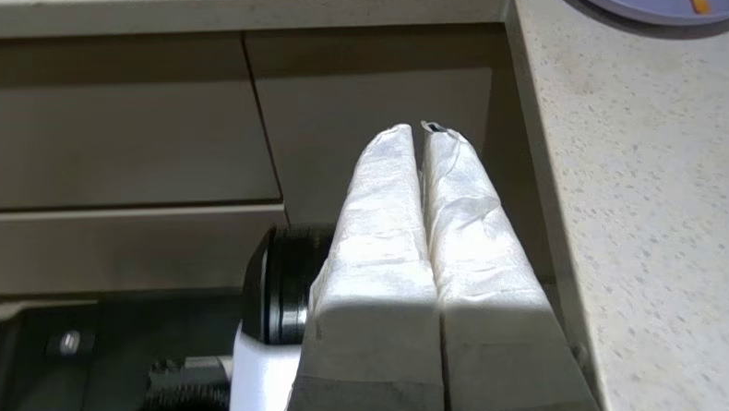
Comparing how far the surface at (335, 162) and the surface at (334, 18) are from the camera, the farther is the surface at (335, 162).
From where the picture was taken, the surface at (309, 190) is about 73.1 centimeters away.
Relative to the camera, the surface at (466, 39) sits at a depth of 50.0 centimeters.
